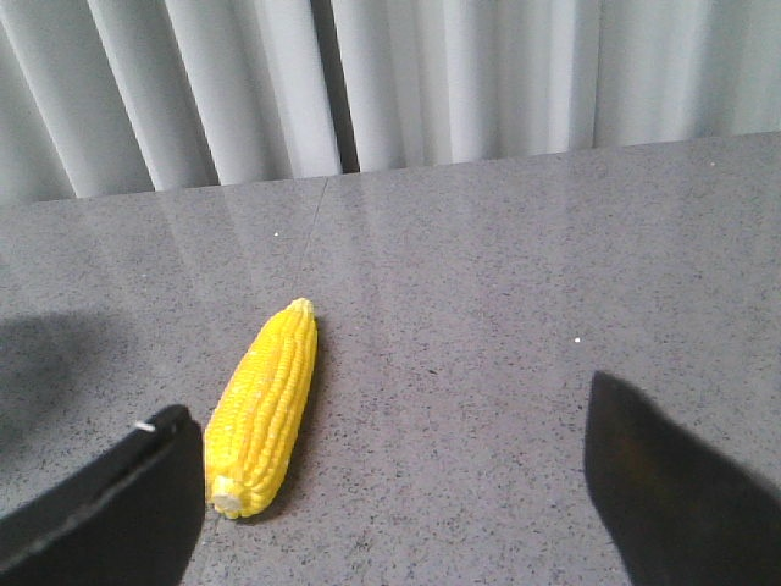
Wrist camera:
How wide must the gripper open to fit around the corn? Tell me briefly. To fit around the corn, the fingers should spread 2.0 inches.
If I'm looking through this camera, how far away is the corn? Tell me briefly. The corn sits 13.7 inches from the camera.
